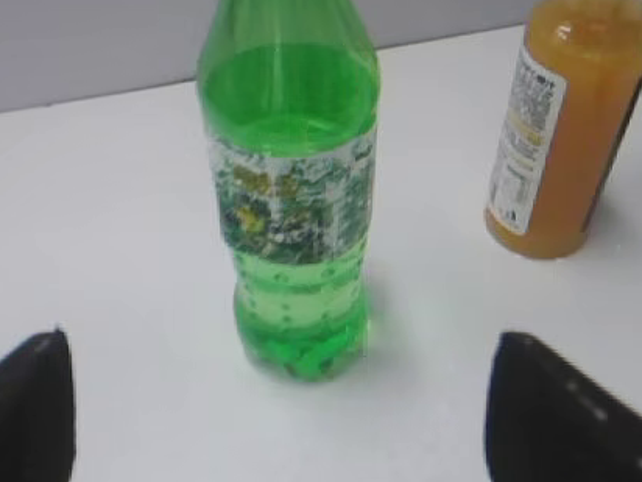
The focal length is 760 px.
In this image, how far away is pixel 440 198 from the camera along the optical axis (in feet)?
1.35

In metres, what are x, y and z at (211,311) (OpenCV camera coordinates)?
(-0.052, 0.033, 0.359)

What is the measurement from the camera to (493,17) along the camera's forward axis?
52.0 centimetres

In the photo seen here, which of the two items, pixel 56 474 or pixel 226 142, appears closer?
pixel 56 474

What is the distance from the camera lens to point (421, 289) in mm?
372

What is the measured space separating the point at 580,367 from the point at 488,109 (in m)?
0.17

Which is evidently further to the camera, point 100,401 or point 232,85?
point 100,401

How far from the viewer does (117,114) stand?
447 mm

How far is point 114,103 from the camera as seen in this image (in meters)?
0.45

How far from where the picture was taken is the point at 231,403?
1.083 feet

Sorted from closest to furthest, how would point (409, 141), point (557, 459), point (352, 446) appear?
point (557, 459) < point (352, 446) < point (409, 141)

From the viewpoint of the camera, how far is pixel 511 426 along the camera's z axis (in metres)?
0.11

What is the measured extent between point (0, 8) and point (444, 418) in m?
0.32

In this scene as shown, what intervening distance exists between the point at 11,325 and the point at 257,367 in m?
0.12

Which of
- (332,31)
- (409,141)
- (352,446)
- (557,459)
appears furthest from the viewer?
(409,141)

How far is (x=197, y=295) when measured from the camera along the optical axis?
36.5cm

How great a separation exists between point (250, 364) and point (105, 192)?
13.2 cm

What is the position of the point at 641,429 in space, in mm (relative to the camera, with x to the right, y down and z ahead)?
(36, 21, 93)

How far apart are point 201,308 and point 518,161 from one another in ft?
0.53

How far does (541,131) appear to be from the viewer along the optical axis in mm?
333

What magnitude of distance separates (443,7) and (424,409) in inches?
11.03

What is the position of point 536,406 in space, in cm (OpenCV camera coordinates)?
(2.8, 2.1, 10.3)

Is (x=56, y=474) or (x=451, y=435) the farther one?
(x=451, y=435)
